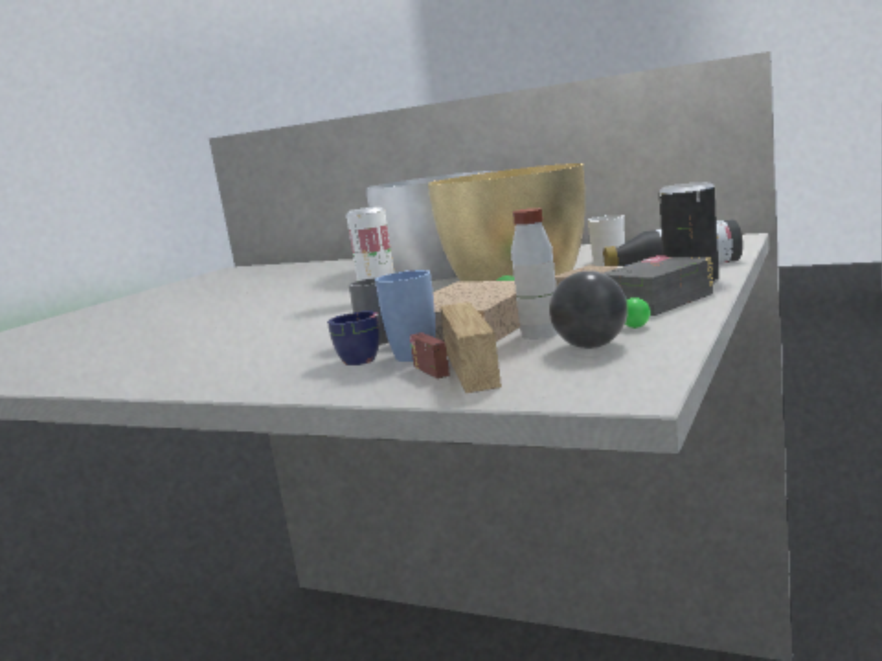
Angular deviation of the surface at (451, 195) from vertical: 1 deg
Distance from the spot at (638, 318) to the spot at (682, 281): 4 inches
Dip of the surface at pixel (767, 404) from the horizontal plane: 90 deg
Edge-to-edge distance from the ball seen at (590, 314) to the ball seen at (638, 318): 1 inch
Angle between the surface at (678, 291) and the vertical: 0 deg
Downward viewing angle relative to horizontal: 13 deg
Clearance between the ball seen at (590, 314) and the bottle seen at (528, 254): 1 inch
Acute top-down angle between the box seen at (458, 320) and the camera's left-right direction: 84 deg
